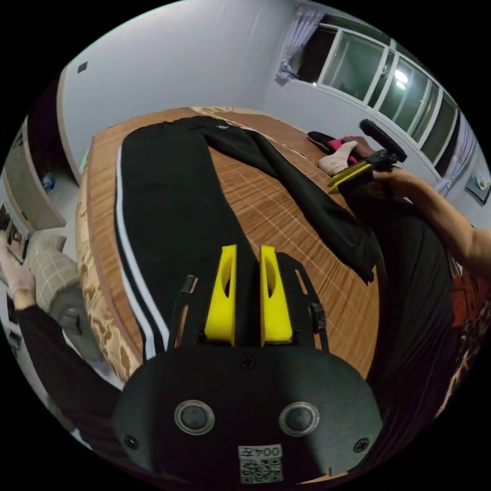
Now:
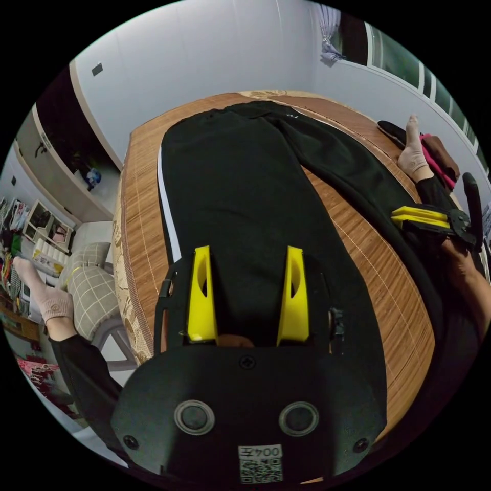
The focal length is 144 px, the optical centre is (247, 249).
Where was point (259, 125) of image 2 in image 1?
[195, 136]
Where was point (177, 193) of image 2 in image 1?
[130, 180]
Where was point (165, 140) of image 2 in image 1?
[124, 145]
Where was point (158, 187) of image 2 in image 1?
[116, 180]
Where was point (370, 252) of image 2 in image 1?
[262, 210]
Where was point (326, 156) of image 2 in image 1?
[239, 157]
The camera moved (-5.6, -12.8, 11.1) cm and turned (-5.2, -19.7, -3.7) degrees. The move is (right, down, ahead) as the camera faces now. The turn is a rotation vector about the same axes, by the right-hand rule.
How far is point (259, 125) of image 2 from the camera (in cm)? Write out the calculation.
In image 1: (195, 136)
Lens distortion: too large to triangulate
Estimated depth ≈ 32.4 cm
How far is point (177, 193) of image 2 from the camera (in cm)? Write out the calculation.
In image 1: (130, 180)
Lens distortion: too large to triangulate
Estimated depth ≈ 25.5 cm
